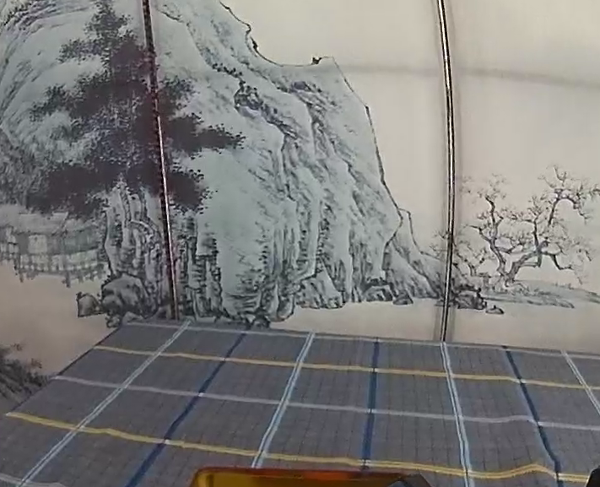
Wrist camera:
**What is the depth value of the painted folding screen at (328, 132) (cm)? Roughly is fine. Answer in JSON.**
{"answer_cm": 85}

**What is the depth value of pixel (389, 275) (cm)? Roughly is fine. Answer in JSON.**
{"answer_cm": 90}

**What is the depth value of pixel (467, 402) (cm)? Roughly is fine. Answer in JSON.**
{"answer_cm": 59}

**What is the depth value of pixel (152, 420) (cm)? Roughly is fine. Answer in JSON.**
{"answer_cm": 53}

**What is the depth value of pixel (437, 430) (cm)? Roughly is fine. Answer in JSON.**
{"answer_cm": 53}

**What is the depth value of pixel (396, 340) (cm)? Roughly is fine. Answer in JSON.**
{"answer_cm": 79}

